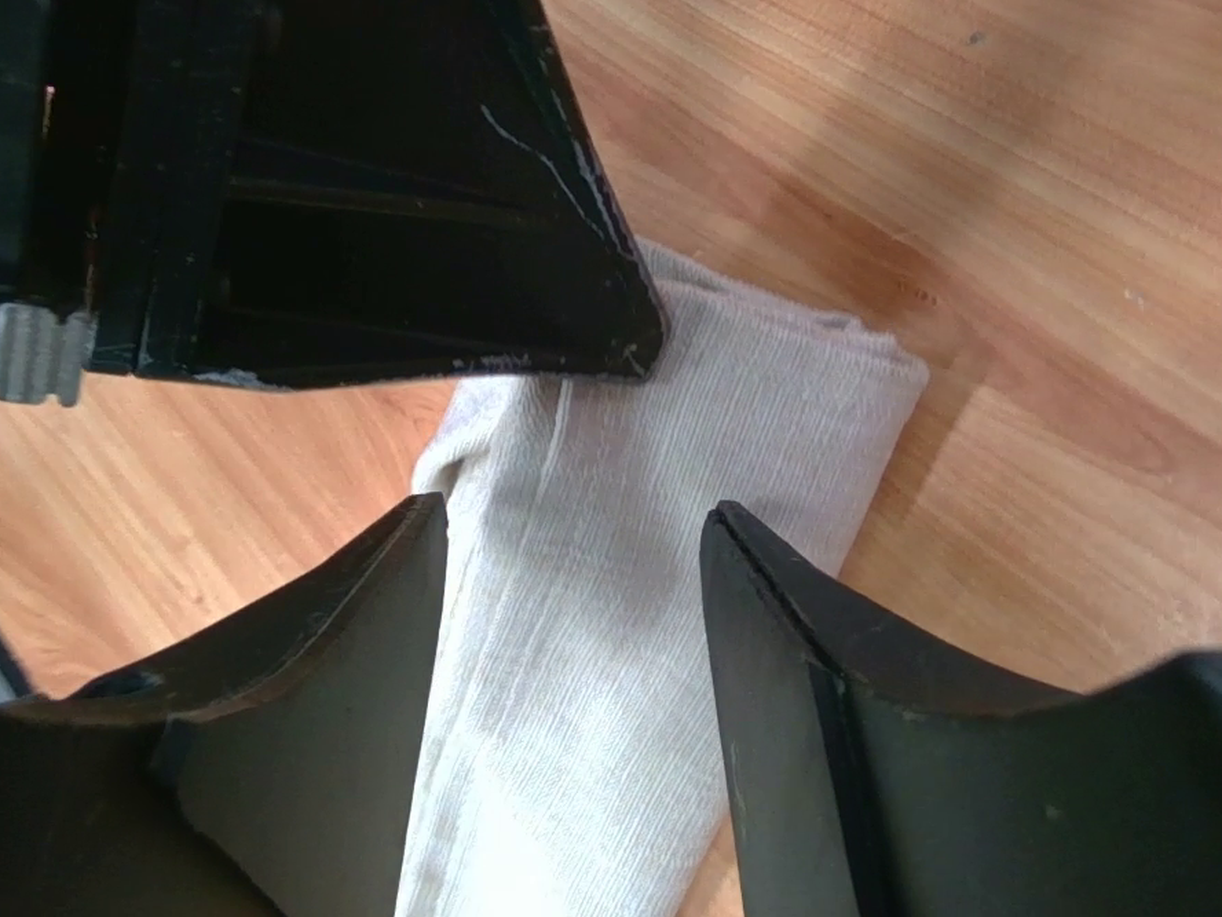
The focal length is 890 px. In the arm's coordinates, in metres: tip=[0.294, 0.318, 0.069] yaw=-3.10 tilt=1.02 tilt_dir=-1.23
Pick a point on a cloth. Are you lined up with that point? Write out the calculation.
Cloth: at (585, 467)
Going straight down, the gripper lands at: (623, 518)
Gap right in the picture ≈ -0.006 m
Gap up in the picture ≈ 0.010 m
Picture right, in the arm's axes = (cos(yaw), sin(yaw)) = (cos(-3.10), sin(-3.10)) = (-0.999, -0.042)
Picture up, in the arm's axes = (-sin(yaw), cos(yaw)) = (0.042, -0.999)
Move = gap right × picture right + gap up × picture up = -0.006 × (-0.999, -0.042) + 0.010 × (0.042, -0.999) = (0.006, -0.010) m
Goal = tip + move = (0.294, 0.318) + (0.006, -0.010) = (0.300, 0.308) m
Distance to move = √(0.006² + (-0.010)²) = 0.012 m
Lined up (within 0.02 m)? 0.012 < 0.02, so yes
